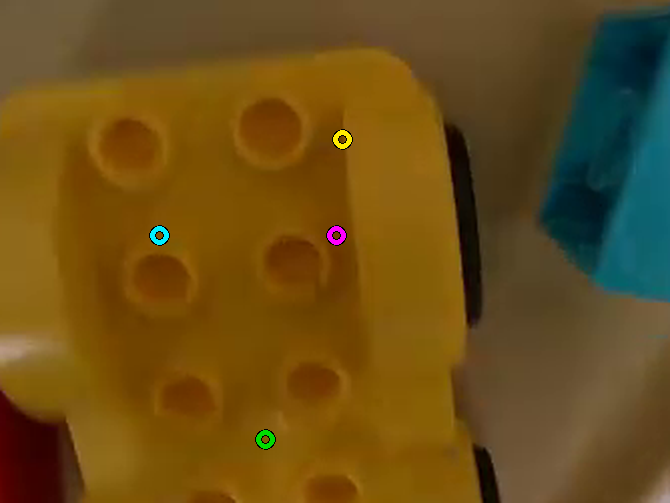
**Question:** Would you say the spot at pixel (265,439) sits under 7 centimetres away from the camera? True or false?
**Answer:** False

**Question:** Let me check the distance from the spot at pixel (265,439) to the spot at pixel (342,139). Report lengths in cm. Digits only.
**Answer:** 4.0

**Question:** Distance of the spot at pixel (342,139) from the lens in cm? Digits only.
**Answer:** 9.2

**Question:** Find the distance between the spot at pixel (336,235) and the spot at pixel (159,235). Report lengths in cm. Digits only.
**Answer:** 2.1

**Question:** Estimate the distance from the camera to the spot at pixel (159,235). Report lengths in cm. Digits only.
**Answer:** 9.5

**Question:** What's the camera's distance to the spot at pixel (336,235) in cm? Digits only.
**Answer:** 9.3

